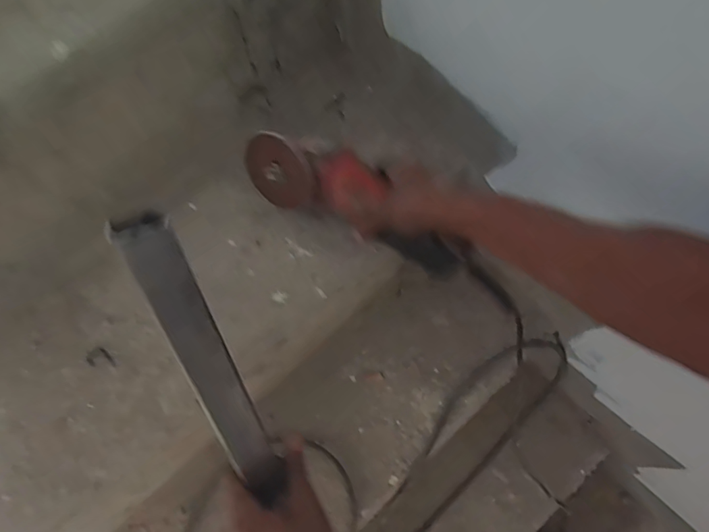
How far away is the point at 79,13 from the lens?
0.42 m

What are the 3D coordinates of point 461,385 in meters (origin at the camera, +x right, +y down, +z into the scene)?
(0.163, 0.181, 0.712)

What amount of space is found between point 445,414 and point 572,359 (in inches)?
9.39

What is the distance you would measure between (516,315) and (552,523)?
0.78m

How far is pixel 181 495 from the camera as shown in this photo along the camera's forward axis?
68.8cm

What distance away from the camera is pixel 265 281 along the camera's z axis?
0.57m

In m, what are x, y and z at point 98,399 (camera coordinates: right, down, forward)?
(-0.294, 0.153, 0.537)

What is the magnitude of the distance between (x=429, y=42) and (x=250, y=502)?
1.564ft

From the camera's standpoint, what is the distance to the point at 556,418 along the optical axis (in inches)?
35.34

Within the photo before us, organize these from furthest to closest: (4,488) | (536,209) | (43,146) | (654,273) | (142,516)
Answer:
(142,516), (4,488), (43,146), (536,209), (654,273)

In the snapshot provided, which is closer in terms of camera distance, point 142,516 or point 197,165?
point 197,165

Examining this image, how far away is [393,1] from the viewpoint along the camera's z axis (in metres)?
0.49

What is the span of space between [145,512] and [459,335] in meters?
0.53

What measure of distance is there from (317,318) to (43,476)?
1.122 feet

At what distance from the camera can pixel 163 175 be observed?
56.2 centimetres

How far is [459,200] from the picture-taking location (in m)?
0.43

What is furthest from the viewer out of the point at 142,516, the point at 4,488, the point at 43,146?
the point at 142,516

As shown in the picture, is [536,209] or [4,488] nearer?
[536,209]

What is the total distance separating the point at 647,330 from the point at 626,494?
979 millimetres

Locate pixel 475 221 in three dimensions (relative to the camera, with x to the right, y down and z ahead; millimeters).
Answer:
(109, -40, 422)

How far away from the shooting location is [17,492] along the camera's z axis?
49.9 cm

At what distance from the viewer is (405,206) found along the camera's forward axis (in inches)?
17.80

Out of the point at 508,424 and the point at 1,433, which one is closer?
the point at 1,433
